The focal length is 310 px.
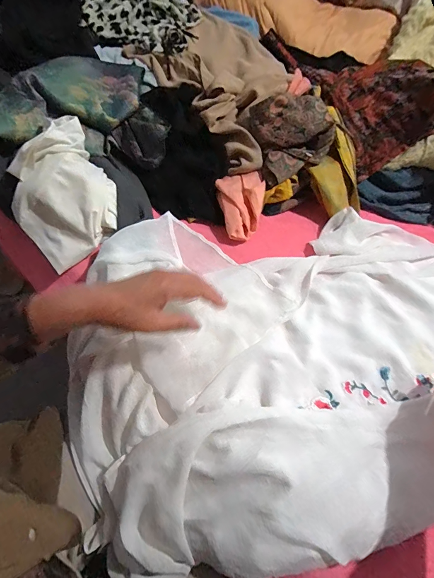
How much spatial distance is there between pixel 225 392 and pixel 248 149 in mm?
432

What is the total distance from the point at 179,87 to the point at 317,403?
64.8 centimetres

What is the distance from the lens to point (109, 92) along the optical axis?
598 mm

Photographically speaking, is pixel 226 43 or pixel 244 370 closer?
pixel 244 370

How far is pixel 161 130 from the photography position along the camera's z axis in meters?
0.568

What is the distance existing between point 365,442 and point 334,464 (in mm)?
52

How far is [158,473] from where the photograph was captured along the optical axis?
1.249ft

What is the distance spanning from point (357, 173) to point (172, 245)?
40.7 centimetres

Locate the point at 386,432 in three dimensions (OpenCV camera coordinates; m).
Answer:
(0.221, 0.188, 0.421)

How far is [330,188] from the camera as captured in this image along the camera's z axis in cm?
60.0

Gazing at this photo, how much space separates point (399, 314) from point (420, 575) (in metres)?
0.326

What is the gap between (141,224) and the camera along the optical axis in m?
0.518

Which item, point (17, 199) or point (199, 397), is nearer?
point (199, 397)

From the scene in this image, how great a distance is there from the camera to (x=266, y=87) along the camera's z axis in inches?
24.06

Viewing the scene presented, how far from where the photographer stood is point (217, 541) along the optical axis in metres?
0.372

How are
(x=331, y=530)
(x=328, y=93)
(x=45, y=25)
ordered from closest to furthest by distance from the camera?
(x=331, y=530), (x=328, y=93), (x=45, y=25)

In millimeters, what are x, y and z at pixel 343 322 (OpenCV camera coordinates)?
(202, 54, 509)

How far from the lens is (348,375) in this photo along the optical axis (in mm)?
470

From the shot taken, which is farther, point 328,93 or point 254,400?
point 328,93

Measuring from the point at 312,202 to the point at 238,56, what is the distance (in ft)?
1.306

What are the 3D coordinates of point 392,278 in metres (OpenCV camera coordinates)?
(0.292, -0.018, 0.535)

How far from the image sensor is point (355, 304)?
52.0 cm

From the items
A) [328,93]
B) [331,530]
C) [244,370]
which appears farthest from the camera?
[328,93]
